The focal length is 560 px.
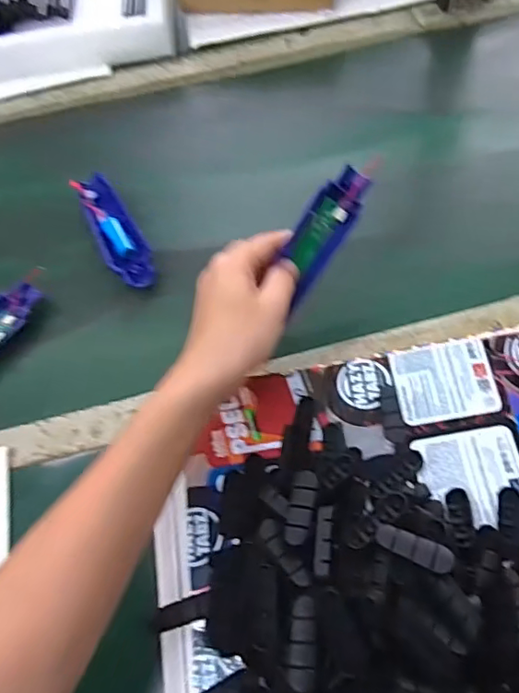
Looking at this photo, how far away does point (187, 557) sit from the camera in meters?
0.415

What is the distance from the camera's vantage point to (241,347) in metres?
0.366

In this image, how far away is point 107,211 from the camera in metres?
0.606

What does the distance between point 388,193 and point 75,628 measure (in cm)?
49.1

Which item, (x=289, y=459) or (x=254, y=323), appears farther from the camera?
(x=289, y=459)

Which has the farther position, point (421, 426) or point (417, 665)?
point (421, 426)

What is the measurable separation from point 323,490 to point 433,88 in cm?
54.0

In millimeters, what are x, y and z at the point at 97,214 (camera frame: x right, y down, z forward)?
(-162, -135, 589)

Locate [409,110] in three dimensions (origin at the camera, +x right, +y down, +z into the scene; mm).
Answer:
(188, -295, 667)

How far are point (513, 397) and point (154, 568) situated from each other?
0.992 feet

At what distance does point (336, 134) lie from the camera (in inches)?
27.45

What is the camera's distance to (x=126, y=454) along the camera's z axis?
0.335m

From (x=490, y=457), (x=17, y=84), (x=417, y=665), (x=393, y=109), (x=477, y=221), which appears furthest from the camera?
(x=17, y=84)

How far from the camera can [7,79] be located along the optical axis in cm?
77.2

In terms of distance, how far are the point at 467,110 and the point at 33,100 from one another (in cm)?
52.7

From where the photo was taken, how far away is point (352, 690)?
32.7 cm

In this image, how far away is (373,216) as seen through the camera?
594mm

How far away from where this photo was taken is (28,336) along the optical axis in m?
0.553

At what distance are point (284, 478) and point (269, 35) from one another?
0.578 meters

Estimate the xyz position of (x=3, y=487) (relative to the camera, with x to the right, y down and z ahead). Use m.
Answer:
(-0.199, 0.110, 0.472)

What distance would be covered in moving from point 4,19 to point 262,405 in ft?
2.024

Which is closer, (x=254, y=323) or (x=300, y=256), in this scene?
(x=254, y=323)

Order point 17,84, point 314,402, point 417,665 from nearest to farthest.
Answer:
point 417,665 < point 314,402 < point 17,84
